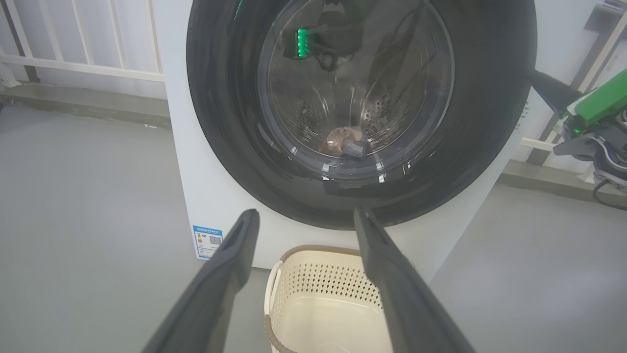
Input: Find the drum and give the pixel.
Output: (x=303, y=112)
